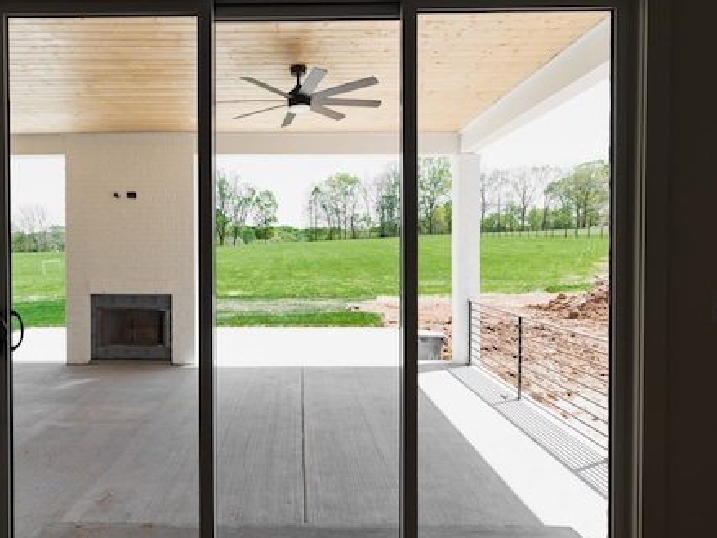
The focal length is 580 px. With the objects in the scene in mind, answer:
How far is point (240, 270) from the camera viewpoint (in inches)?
156

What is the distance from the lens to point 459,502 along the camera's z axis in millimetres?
2910

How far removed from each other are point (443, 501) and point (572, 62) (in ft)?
8.35

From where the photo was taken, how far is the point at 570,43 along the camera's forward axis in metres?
3.41

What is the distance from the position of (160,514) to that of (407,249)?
1642 millimetres

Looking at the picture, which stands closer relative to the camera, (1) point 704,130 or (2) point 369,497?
(1) point 704,130

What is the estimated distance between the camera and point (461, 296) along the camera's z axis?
6.39m

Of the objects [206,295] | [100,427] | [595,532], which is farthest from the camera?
[100,427]

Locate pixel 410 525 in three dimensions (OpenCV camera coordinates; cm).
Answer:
(18, 93, 214)

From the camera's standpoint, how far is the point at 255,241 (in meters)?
3.93

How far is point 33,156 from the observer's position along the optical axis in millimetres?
2251

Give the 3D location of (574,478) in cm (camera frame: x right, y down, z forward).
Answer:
(116, 114, 329)

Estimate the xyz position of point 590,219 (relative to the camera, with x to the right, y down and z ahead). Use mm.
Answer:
(931, -200, 2461)

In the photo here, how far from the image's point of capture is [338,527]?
2.52 m

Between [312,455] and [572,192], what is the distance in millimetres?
2120

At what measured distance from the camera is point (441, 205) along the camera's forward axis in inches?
148

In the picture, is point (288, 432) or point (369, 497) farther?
point (288, 432)

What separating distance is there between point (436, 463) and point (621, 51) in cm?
236

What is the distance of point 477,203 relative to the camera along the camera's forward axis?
5959 millimetres

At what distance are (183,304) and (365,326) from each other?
101 inches

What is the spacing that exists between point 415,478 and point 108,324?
295cm

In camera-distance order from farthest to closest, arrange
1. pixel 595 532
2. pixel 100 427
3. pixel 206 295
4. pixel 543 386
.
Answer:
pixel 543 386, pixel 100 427, pixel 595 532, pixel 206 295

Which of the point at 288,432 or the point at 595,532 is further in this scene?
the point at 288,432
